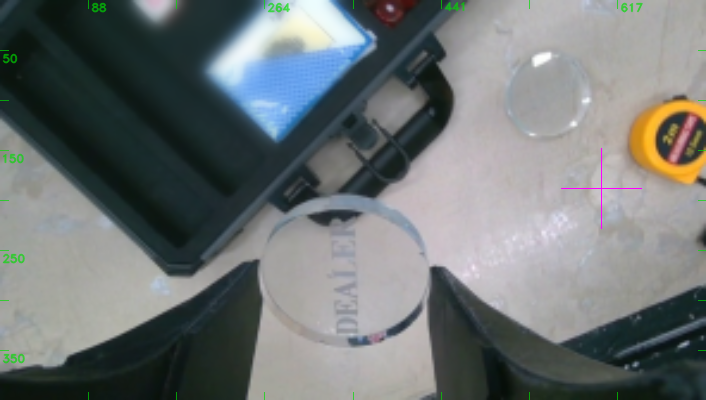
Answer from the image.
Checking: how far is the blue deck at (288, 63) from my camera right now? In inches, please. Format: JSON {"value_in": 10.8}
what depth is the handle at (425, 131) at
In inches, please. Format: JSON {"value_in": 12.6}
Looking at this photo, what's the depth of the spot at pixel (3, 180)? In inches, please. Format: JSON {"value_in": 14.1}
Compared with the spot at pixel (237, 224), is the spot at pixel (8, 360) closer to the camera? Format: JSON {"value": false}
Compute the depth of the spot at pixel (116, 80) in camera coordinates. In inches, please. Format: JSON {"value_in": 12.1}
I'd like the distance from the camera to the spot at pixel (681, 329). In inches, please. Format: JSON {"value_in": 13.9}
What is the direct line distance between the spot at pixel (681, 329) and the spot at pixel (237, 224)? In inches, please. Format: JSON {"value_in": 14.7}
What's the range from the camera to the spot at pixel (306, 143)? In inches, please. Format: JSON {"value_in": 11.4}
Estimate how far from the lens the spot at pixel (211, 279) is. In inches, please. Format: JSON {"value_in": 14.2}
